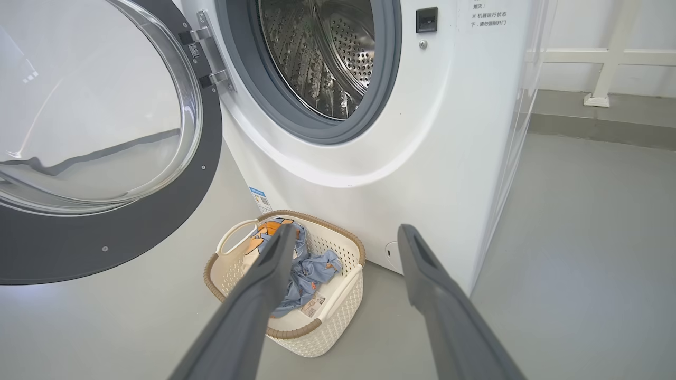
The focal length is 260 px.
Query: Quick one: depth of point column 448, row 88 in centimeters? Just the number.
Result: 25.9
Query: Depth reading at point column 527, row 66 in centimeters? Just the number.
Result: 22.7
Query: the depth at point column 214, row 228 in centimeters? Just the number.
Result: 77.1
Query: For this image, determine the depth of point column 456, row 41. Answer in centimeters. Just the number.
Result: 23.3
Query: Using depth, how far is point column 448, row 88 from point column 527, row 66 in centimeters? Just the number.
Result: 6.8
Query: I need to know: is point column 429, row 364 nearer the camera than point column 611, row 81 is? Write 1 for yes and 0 for no.
Result: 1
Query: Report the depth value at point column 85, row 314. Answer in centimeters. Just the number.
Result: 59.4
Query: Point column 456, row 41 and point column 85, row 314: distance in centimeters? Just the number.
Result: 91.0
